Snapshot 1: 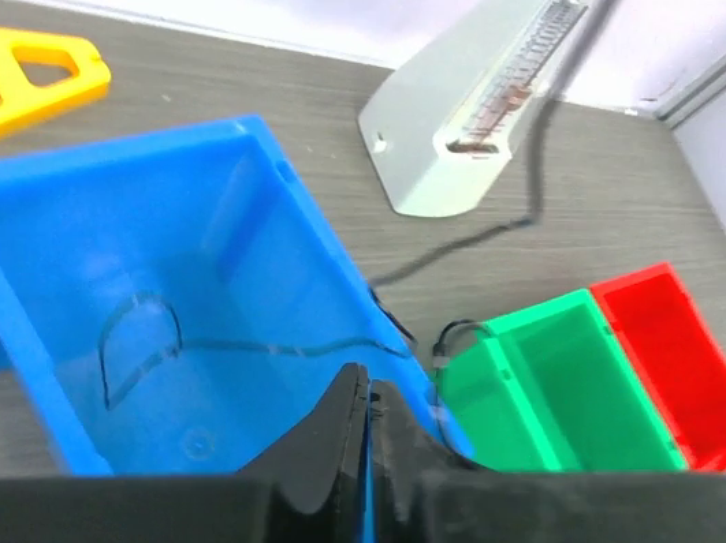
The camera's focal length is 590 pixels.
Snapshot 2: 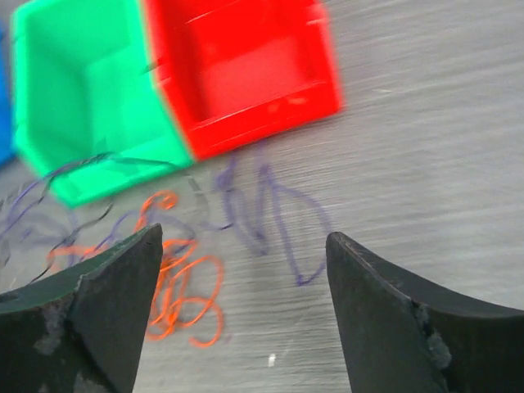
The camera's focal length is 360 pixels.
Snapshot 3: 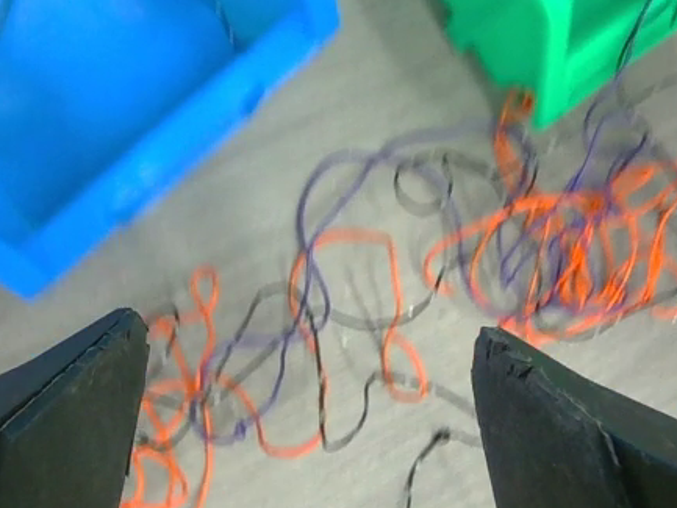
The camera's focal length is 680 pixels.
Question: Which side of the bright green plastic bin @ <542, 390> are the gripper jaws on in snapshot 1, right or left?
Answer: left

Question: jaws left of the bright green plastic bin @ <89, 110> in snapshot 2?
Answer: nope

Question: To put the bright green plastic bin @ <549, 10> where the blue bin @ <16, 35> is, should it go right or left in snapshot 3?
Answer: left

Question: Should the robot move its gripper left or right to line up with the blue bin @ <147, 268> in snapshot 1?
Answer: left

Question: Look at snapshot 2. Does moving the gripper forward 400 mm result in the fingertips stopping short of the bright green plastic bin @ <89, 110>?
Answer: nope

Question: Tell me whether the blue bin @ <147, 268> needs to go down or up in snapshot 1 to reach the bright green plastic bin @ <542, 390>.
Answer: down

